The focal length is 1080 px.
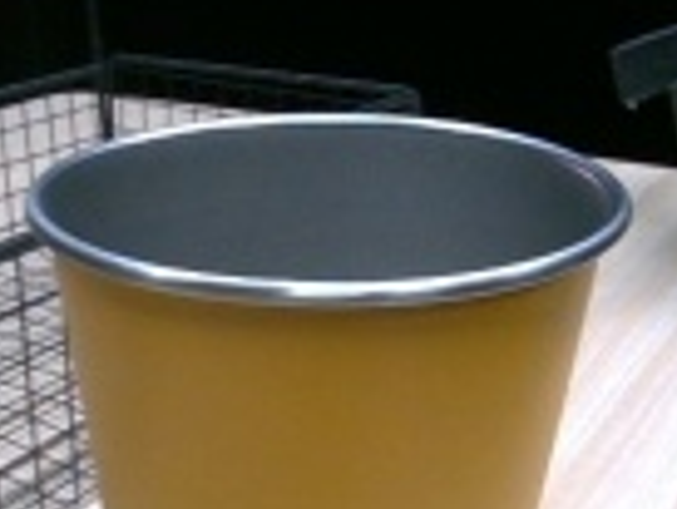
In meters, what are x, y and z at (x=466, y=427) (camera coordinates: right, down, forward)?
(0.016, 0.022, 0.135)

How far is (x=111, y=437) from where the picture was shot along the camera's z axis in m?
0.15

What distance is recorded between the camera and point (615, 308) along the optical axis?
40.6 centimetres

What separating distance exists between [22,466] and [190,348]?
0.603 feet

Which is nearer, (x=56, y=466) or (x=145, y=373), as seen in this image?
(x=145, y=373)

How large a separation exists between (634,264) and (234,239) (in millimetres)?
289

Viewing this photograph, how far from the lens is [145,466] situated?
0.463 feet

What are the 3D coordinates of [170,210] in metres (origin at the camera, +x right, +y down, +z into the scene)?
(-0.030, -0.008, 0.188)

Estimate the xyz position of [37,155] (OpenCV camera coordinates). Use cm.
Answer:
(-17.0, -5.5, 59.4)

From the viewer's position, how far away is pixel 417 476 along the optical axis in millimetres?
135

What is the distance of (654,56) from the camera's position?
0.48 metres

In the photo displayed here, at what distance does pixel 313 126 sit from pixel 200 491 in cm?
8.2

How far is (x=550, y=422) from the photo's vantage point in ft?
0.49

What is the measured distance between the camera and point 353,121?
0.20 m

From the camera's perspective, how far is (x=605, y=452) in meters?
0.31

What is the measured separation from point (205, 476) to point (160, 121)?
0.55m

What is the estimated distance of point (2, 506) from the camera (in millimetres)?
271

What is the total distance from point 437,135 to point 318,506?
0.263 ft

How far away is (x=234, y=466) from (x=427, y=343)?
1.15 inches
